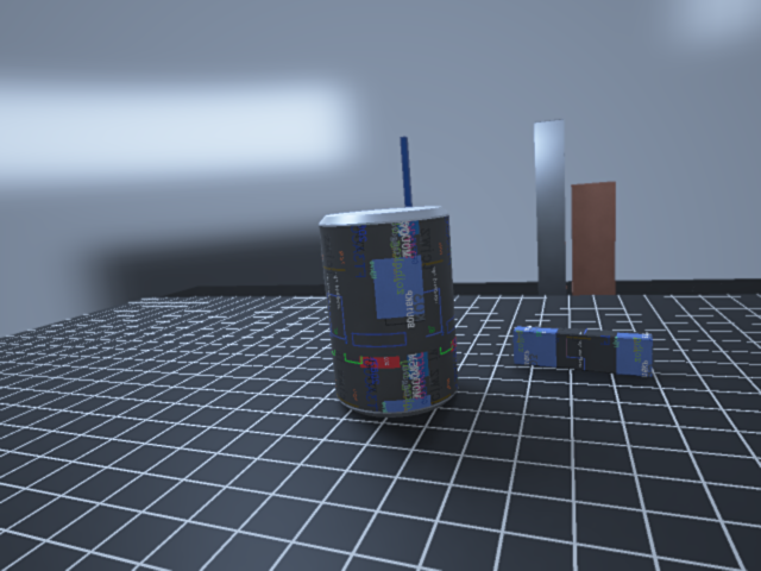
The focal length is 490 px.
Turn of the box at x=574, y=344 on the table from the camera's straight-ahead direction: 59°
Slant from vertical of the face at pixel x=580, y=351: 0°
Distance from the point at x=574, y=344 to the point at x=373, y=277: 14.5 centimeters
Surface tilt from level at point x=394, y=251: 90°
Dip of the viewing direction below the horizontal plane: 10°
